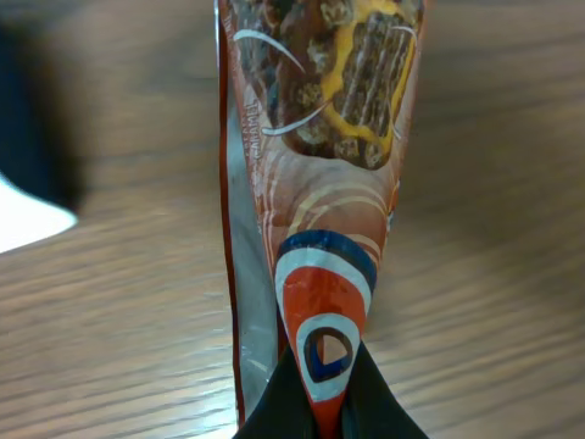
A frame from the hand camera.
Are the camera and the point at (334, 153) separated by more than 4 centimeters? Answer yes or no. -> yes
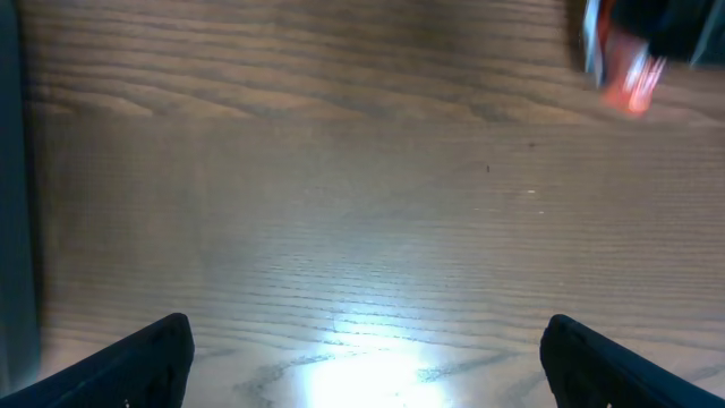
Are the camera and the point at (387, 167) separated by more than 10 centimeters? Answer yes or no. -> yes
